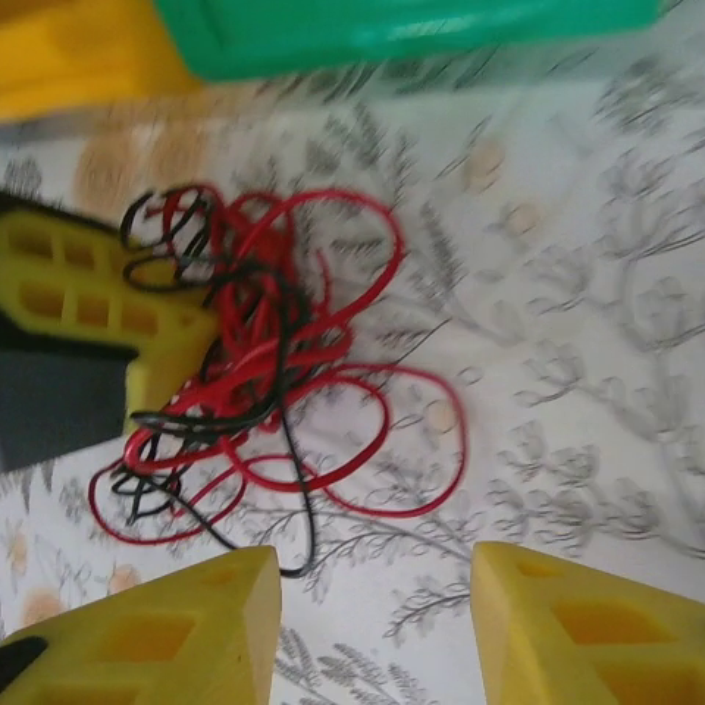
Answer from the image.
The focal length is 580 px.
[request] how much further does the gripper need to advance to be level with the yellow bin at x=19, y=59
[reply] Close to 14.9 cm.
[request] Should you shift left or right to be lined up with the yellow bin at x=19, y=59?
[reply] It's left for the yellow bin at x=19, y=59.
